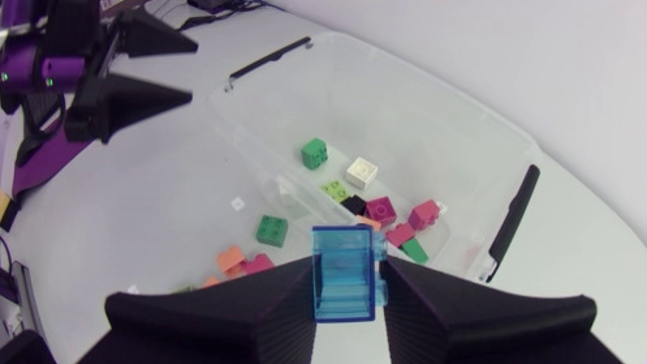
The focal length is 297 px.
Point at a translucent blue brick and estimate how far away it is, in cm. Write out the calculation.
Position in the image: (346, 273)
Endpoints: (347, 225), (347, 321)
Apparent size = 321 − 225 = 96 px
Real size ≈ 3.2 cm
Depth = focal length × real size ÷ apparent size = 297 × 3.2 ÷ 96 = 9.9 cm
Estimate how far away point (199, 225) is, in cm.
36.0
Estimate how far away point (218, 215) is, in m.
0.373
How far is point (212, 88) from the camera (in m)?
0.528
